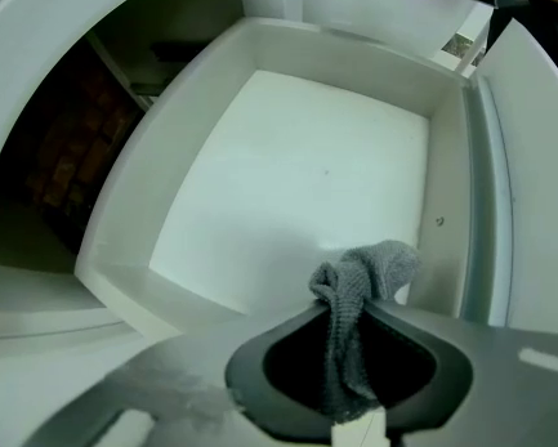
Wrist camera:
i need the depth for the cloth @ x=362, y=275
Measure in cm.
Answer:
8.1 cm.
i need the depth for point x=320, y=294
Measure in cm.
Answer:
8.2 cm.
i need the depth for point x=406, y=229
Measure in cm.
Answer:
13.6 cm.
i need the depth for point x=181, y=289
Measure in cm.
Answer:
16.0 cm.
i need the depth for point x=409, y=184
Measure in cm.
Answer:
14.2 cm.
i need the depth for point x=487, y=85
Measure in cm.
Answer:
7.2 cm.
